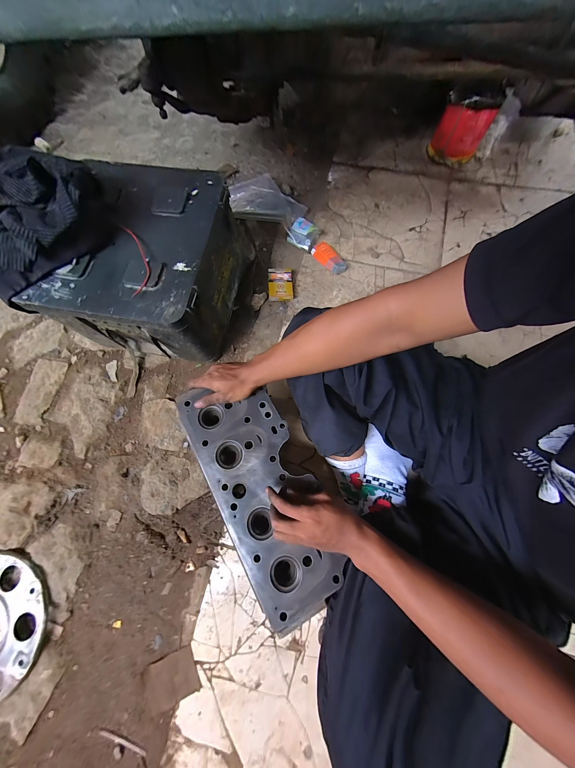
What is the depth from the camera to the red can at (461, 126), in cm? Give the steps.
Edge pixels: (481, 88), (447, 165)
Physical span across the view ≈ 26.9 cm
Apparent span = sqrt((481 - 447)^2 + (165 - 88)^2) = 84 px
Focal length ≈ 240 px
Depth = focal length * physical span / apparent span = 240 * 26.9 / 84 = 76.9 cm
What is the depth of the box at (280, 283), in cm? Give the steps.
Edge pixels: (281, 270), (281, 301)
Physical span across the view ≈ 9.1 cm
Apparent span = 301 - 270 = 31 px
Depth = focal length * physical span / apparent span = 240 * 9.1 / 31 = 70.5 cm
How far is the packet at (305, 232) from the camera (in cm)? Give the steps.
Edge pixels: (287, 229), (315, 245)
Physical span across the view ≈ 9.8 cm
Apparent span = sqrt((315 - 287)^2 + (245 - 229)^2) = 32 px
Depth = focal length * physical span / apparent span = 240 * 9.8 / 32 = 73.5 cm
